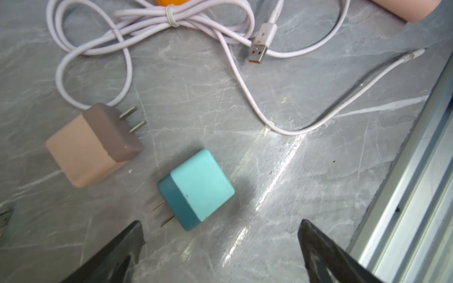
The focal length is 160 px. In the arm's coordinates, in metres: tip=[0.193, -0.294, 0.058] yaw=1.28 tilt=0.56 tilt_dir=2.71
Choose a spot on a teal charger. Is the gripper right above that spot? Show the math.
Teal charger: at (199, 186)
Going straight down, the gripper lands at: (219, 213)
Gap right in the picture ~ -0.015 m
Gap up in the picture ~ 0.019 m
Picture right, in the arm's axes = (cos(yaw), sin(yaw)) = (cos(1.28), sin(1.28)) = (0.287, 0.958)
Picture up, in the arm's axes = (-sin(yaw), cos(yaw)) = (-0.958, 0.287)
Move = gap right * picture right + gap up * picture up = -0.015 * (0.287, 0.958) + 0.019 * (-0.958, 0.287) = (-0.023, -0.009) m
Goal = tip + move = (0.193, -0.294) + (-0.023, -0.009) = (0.170, -0.303) m
Length of the move = sqrt((-0.023)**2 + (-0.009)**2) = 0.025 m
Lined up (within 0.02 m)? 0.025 >= 0.02, so no
